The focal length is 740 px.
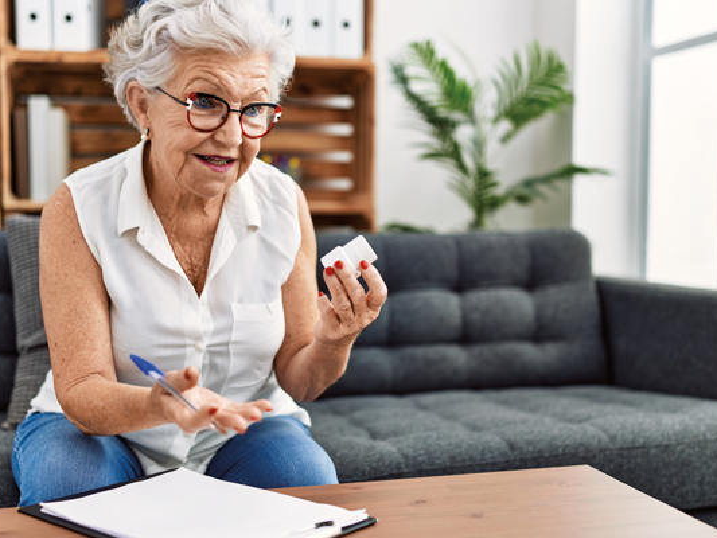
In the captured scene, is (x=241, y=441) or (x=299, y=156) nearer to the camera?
(x=241, y=441)

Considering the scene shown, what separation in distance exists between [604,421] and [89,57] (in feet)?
5.73

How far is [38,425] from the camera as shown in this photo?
3.64ft

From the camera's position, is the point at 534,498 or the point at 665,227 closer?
the point at 534,498

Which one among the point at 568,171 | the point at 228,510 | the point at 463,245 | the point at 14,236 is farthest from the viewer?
the point at 568,171

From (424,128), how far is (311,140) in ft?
1.36

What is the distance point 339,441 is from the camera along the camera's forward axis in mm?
1385

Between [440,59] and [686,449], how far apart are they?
1461mm

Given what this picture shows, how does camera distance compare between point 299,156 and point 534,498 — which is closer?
point 534,498

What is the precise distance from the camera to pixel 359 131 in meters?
2.57

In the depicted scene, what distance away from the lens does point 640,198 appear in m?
2.76

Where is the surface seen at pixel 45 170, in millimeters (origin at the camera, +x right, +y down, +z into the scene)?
(-945, -298, 2193)

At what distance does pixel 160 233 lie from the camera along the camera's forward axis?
1128 millimetres

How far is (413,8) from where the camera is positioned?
278 centimetres

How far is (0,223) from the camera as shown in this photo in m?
2.22

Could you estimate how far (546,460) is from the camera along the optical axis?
1409 millimetres

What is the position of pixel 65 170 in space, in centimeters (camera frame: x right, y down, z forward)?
(-91, -31, 227)

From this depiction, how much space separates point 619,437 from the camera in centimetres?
145

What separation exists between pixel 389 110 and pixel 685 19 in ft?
3.47

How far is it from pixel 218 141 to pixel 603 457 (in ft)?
3.09

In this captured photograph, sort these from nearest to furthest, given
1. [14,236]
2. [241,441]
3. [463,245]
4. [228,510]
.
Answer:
[228,510] → [241,441] → [14,236] → [463,245]

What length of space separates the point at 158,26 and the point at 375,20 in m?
1.84

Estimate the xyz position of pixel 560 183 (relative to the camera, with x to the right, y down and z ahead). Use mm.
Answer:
(753, -319, 2782)
